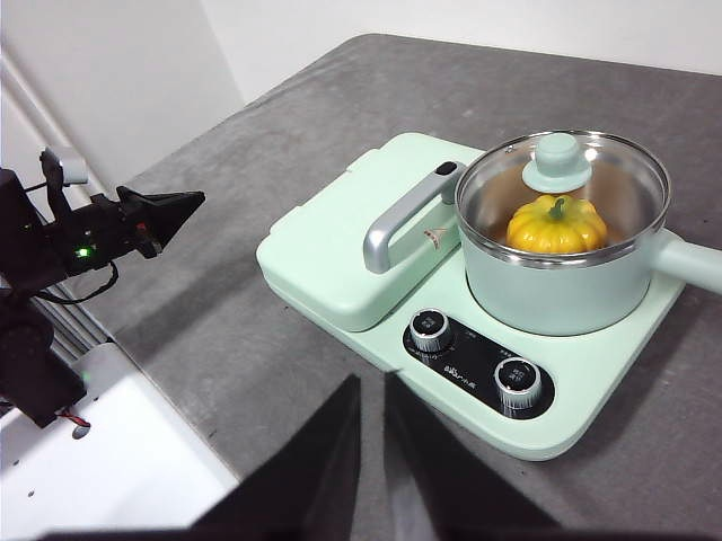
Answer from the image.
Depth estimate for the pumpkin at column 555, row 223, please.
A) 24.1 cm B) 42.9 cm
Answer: B
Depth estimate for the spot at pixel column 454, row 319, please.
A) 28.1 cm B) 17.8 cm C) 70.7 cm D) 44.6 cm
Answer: D
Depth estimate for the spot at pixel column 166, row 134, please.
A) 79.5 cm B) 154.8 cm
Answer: B
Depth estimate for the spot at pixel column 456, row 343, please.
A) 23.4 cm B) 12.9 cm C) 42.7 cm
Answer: C
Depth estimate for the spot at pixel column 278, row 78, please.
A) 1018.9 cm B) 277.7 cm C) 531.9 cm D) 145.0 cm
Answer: D
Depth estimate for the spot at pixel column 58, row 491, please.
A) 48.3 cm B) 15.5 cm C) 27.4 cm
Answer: A
